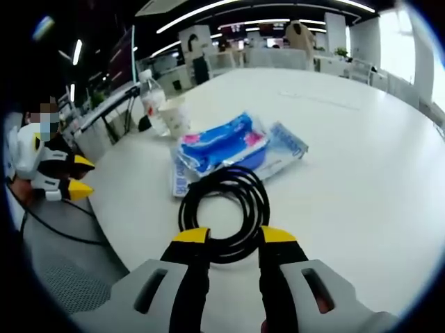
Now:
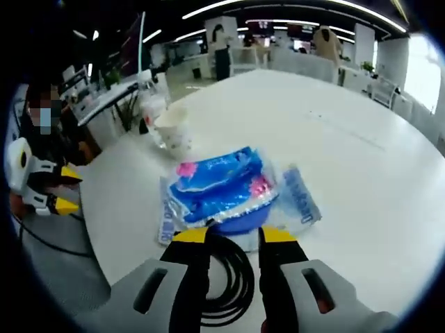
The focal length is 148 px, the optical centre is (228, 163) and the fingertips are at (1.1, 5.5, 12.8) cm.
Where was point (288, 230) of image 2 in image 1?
[282, 164]
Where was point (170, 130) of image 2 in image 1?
[172, 111]
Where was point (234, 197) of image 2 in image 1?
[234, 148]
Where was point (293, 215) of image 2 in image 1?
[284, 153]
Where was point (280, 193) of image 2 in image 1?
[270, 140]
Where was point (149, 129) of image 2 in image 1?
[152, 120]
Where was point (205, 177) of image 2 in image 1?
[209, 137]
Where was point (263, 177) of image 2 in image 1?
[254, 132]
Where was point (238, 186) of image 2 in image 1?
[236, 140]
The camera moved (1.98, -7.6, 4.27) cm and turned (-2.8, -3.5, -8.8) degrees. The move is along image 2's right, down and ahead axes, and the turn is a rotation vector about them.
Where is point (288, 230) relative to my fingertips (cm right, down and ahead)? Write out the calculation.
Same point in image 1: (282, 164)
Lens distortion: too large to triangulate
Estimated depth: about 14.8 cm
Right of the camera: about 6.9 cm
Down from the camera: about 7.8 cm
From the fingertips = (right, down, depth) - fingertips = (6.9, 7.8, 14.8) - (1.1, 5.5, 12.8) = (5.8, 2.3, 2.0) cm
Between the fingers? no
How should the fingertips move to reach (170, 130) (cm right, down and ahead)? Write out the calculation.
Same point in image 1: (172, 111)
Lens distortion: too large to triangulate
Estimated depth: about 22.2 cm
Right of the camera: about -9.5 cm
Down from the camera: about -5.4 cm
From the fingertips = (right, down, depth) - fingertips = (-9.5, -5.4, 22.2) - (1.1, 5.5, 12.8) = (-10.6, -10.9, 9.4) cm
Between the fingers? no
